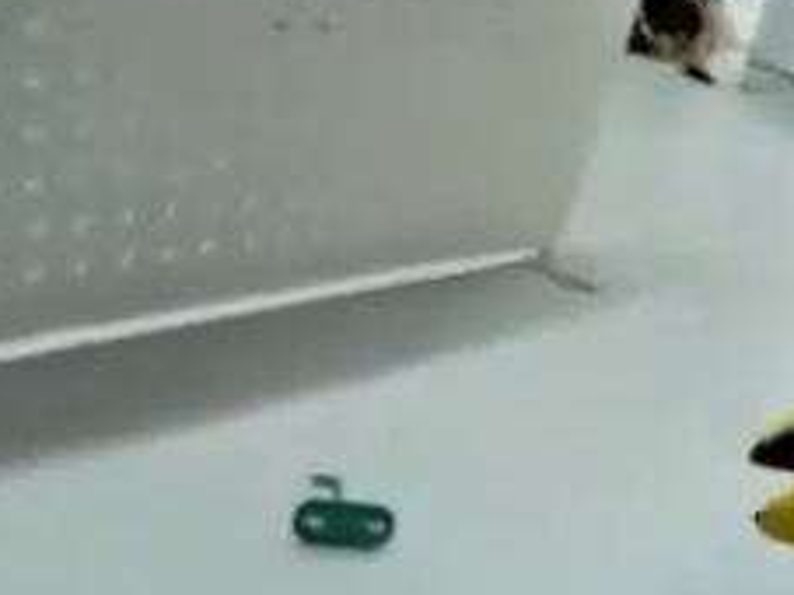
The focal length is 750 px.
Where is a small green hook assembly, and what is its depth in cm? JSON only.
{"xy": [327, 523], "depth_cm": 30.7}
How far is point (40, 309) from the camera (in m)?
0.357
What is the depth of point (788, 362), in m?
0.564
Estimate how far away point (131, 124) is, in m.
0.339
